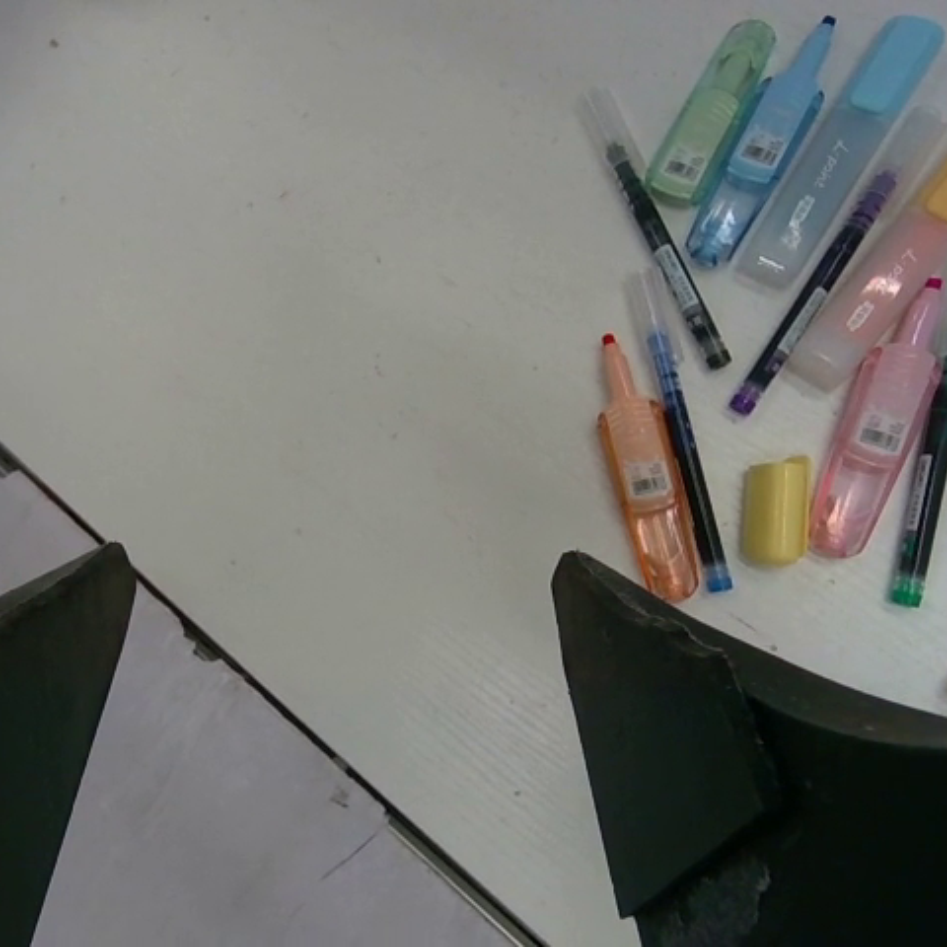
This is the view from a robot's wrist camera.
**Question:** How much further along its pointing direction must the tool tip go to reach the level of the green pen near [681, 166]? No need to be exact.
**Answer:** 9 inches

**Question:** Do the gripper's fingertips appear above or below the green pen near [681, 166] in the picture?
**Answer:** below

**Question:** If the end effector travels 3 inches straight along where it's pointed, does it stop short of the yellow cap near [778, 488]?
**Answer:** yes

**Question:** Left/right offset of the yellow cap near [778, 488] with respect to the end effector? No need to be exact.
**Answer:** 6 inches to the right

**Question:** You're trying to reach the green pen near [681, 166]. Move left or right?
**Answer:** right

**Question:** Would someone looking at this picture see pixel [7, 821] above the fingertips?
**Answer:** no

